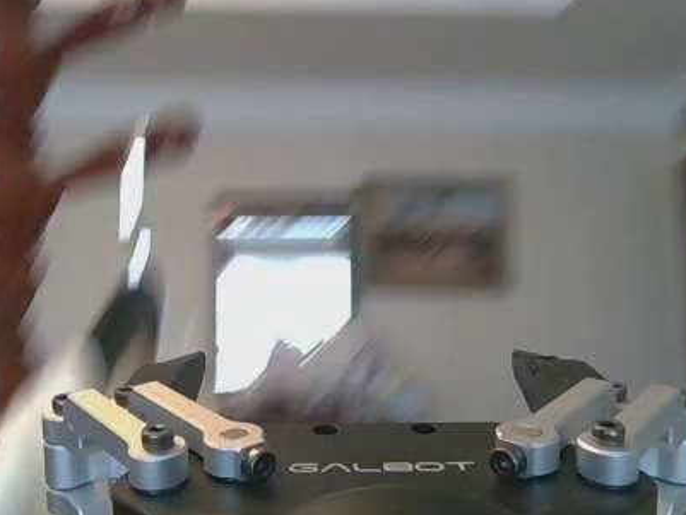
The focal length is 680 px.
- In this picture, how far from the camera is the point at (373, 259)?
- ~11.7 feet
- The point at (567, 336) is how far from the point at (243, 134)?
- ~6.7 feet
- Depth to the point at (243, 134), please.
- ~11.8 feet
